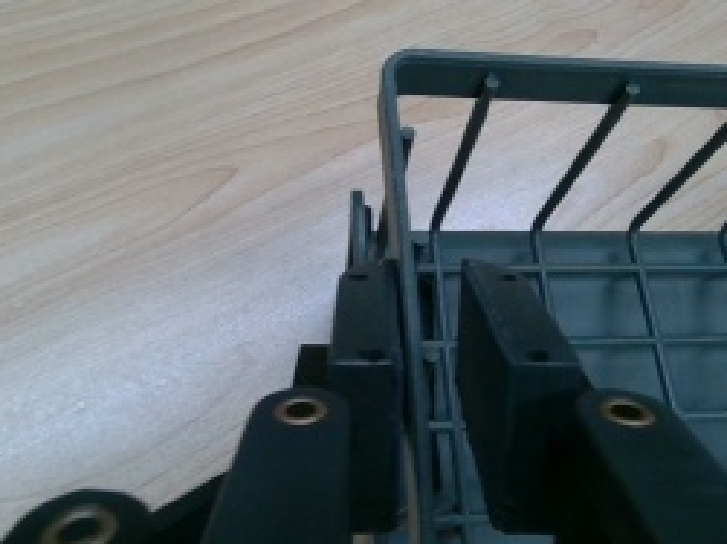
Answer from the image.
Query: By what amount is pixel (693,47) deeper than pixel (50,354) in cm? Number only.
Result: 8.1
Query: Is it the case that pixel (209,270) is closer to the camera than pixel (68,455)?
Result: no
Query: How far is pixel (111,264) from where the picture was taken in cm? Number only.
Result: 20.0
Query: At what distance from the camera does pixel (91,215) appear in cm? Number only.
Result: 20.6
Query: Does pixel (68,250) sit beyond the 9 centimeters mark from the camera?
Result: yes
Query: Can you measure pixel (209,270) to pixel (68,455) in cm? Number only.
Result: 6.8
